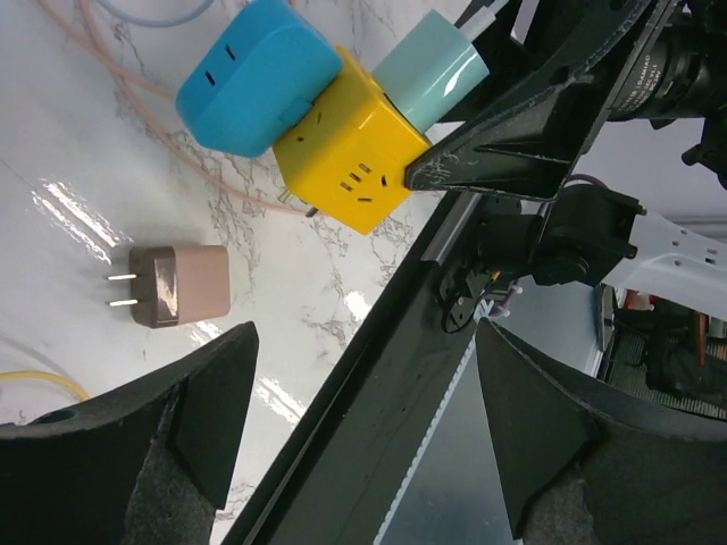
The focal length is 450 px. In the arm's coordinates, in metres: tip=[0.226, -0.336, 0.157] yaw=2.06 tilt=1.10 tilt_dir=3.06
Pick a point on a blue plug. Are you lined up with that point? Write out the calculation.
Blue plug: at (258, 80)
Going straight down, the gripper lands at: (198, 305)
Offset right in the image ~ -0.010 m (measured in the arm's xy plane; from this camera angle, the point appears right of the landing spot)
Offset up in the image ~ 0.092 m
Image right, in the arm's axes = (cos(yaw), sin(yaw)) = (cos(2.06), sin(2.06)) = (-0.470, 0.883)
Image up, in the arm's axes = (-sin(yaw), cos(yaw)) = (-0.883, -0.470)
Move = offset right * image right + offset up * image up = -0.010 * (-0.470, 0.883) + 0.092 * (-0.883, -0.470) = (-0.077, -0.052) m
Target = tip + move = (0.226, -0.336) + (-0.077, -0.052) = (0.149, -0.388) m
Length of the move = sqrt((-0.077)**2 + (-0.052)**2) = 0.093 m
Lined up (within 0.02 m)? 0.093 >= 0.02, so no
